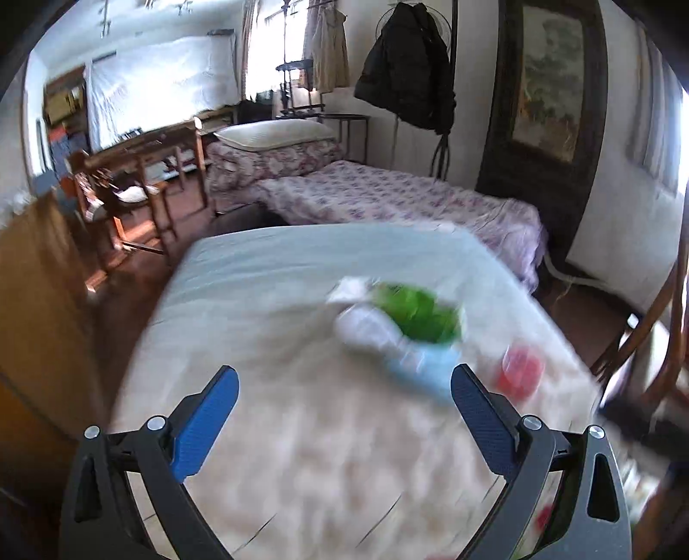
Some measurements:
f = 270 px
between point (348, 319) and point (495, 164) which is further from camera
Point (495, 164)
I need the actual distance from point (343, 434) to point (495, 164), not the on-screen one. Answer in centimeters.
About 137.3 centimeters
In terms of distance to the camera, which is greater: point (333, 137) or point (226, 199)?
Point (333, 137)
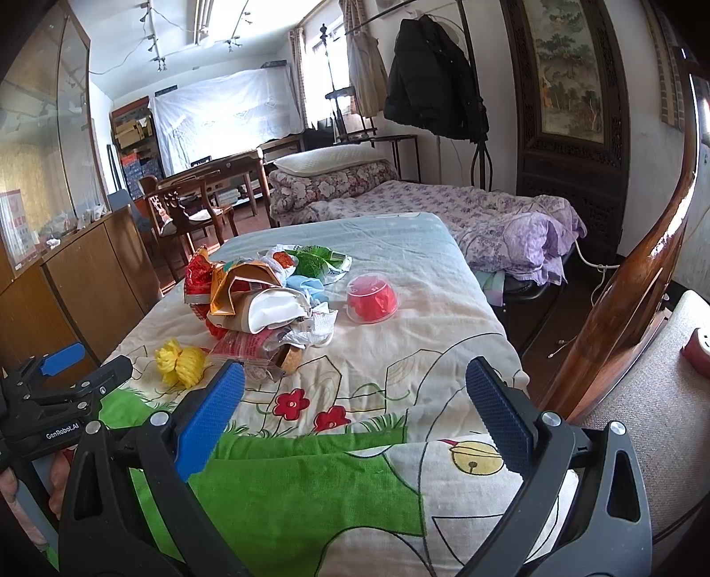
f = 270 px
between point (164, 233) and point (424, 170) which is further from camera
Point (424, 170)
I need the actual distance from point (367, 515) to point (424, 170), not the on-screen one. Answer in centimeters.
About 204.4 centimeters
In terms of distance to the camera, which is greater: point (195, 101) or point (447, 169)?
Point (195, 101)
